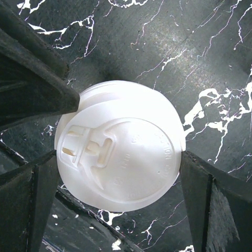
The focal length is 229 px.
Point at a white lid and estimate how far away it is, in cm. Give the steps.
Location: (120, 144)
Edge pixels: (103, 210), (135, 83)
Size in the image = √((135 − 103)² + (210 − 83)²) = 131 px
True size ≈ 8.5 cm
Depth = focal length × true size / size in the image = 229 × 8.5 / 131 = 14.9 cm
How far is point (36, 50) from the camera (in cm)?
12.6
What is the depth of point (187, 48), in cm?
23.7
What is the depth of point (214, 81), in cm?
24.7
